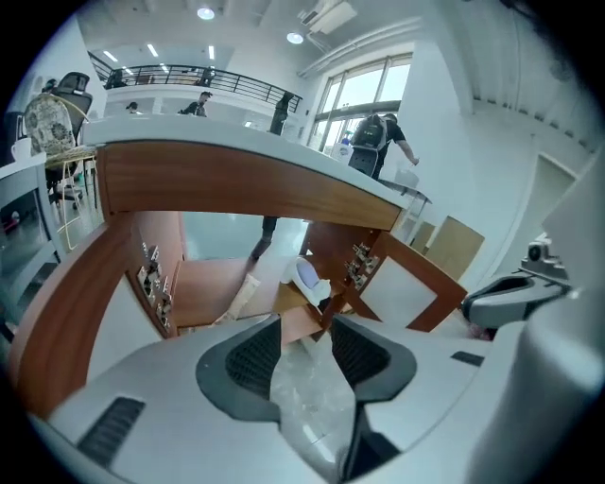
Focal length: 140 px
Input: I want to know how far the surface at (324,233) is from the camera. (Unit: cm) Leave out the unit.
Output: 62.7
Input: In this image, which is closer: the surface at (256,164) or the surface at (269,305)?
Output: surface at (256,164)
Input: The surface at (256,164) to the surface at (263,325), how far? (Unit: cm) Leave out the unit.
Output: 15.6
Input: Please tell me the depth of the surface at (263,325) as seen from the camera. (Unit: cm) Leave out the unit.
Output: 8.6
Input: Let me know the depth of the surface at (306,140). (Unit: cm) Leave out the unit.
Output: 439.2
Input: More than 22 cm between the camera and the surface at (250,154)? Yes or no?
Output: No.
Input: What's the length of the vector from the surface at (367,239) to the surface at (306,140)? (Unit: cm) Leave out the unit.
Output: 538.1
Input: Estimate the distance from the camera to the surface at (367,239). (Unit: cm) Leave out the unit.
Output: 44.7
